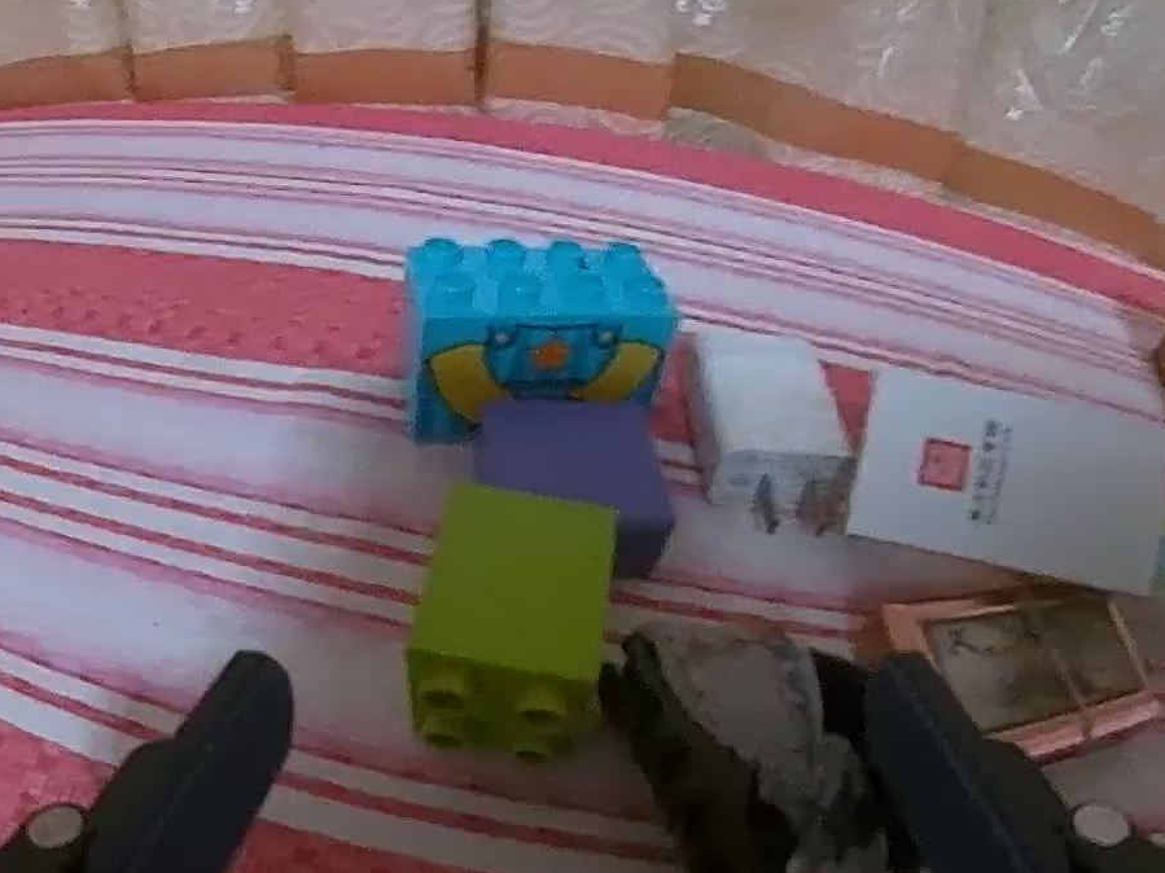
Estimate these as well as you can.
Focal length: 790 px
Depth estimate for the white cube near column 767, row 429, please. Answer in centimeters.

19.0 cm.

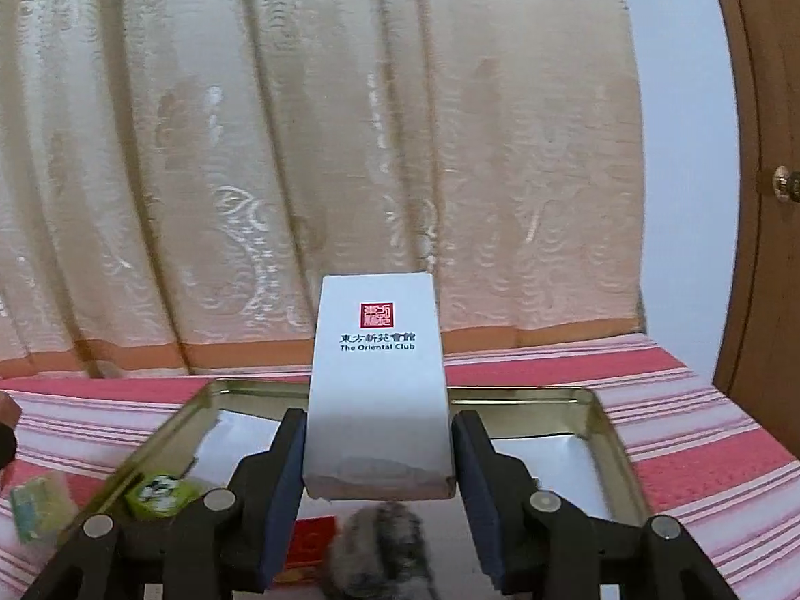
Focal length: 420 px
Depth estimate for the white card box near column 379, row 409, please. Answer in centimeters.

11.5 cm.

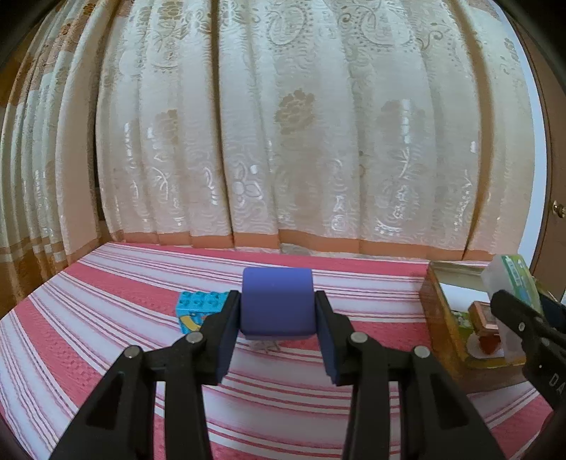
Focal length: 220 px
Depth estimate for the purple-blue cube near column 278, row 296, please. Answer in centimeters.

11.1 cm.

